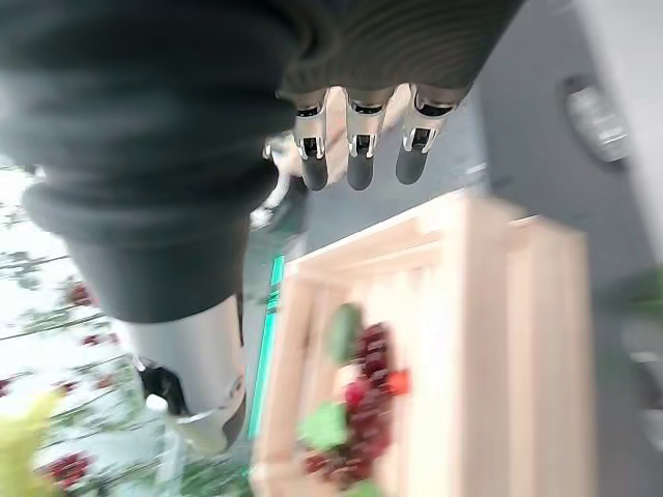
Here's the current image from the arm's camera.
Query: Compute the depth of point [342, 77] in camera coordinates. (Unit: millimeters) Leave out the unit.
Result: 82
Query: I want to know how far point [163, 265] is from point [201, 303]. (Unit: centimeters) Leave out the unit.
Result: 1.4
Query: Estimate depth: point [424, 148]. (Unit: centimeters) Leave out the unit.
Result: 15.6
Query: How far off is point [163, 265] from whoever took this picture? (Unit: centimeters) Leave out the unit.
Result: 6.7
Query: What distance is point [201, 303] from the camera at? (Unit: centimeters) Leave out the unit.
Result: 7.6
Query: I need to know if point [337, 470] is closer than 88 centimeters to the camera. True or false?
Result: True.
